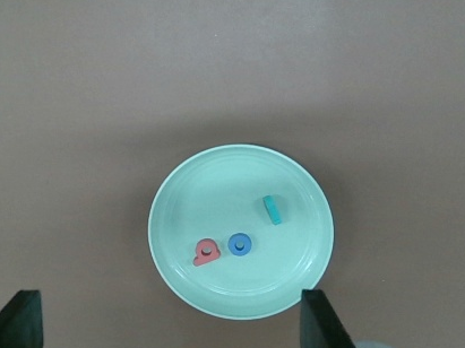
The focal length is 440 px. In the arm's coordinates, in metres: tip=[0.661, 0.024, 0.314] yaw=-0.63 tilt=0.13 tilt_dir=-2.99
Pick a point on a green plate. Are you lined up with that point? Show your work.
Green plate: pixel (213, 193)
Spot straight below the gripper: (217, 138)
Error right in the image ≈ -0.005 m
Error up in the image ≈ -0.061 m
Image right, in the arm's axes = (cos(yaw), sin(yaw)) = (cos(-0.63), sin(-0.63)) = (0.808, -0.589)
Image up, in the arm's axes = (-sin(yaw), cos(yaw)) = (0.589, 0.808)
Move = error right × image right + error up × image up = -0.005 × (0.808, -0.589) + (-0.061) × (0.589, 0.808) = (-0.040, -0.046) m
New position = tip + move = (0.661, 0.024) + (-0.040, -0.046) = (0.621, -0.022) m
Distance to move = √((-0.040)² + (-0.046)²) = 0.061 m
Lined up (within 0.02 m)? 0.061 ≥ 0.02, so no
